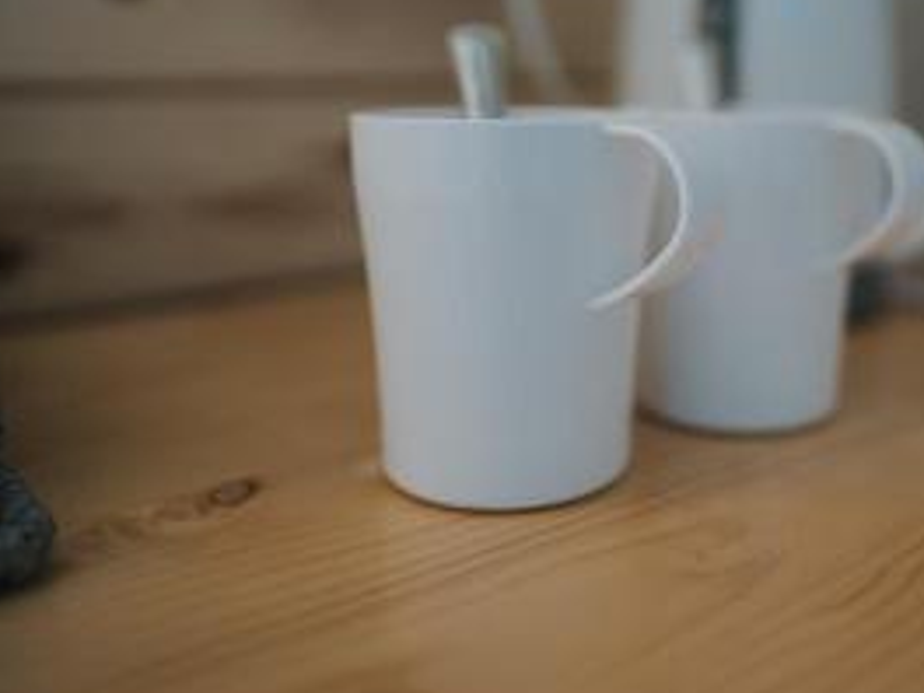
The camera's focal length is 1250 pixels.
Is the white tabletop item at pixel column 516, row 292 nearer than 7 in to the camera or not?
nope

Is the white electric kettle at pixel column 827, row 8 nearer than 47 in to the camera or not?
yep

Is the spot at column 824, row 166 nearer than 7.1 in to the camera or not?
nope

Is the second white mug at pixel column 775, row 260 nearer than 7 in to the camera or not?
nope

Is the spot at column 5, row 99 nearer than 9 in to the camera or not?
nope

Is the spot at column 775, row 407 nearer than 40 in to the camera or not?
yep

